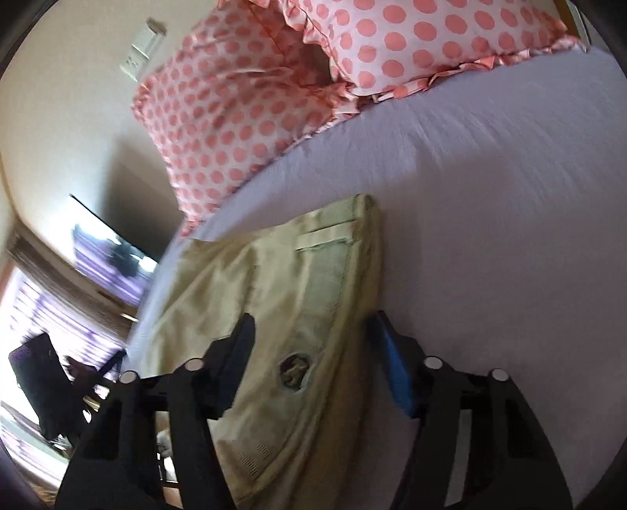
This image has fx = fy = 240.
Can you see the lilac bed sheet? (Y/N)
Y

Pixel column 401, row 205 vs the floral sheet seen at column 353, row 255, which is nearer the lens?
Not in view

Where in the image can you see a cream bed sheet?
Not visible

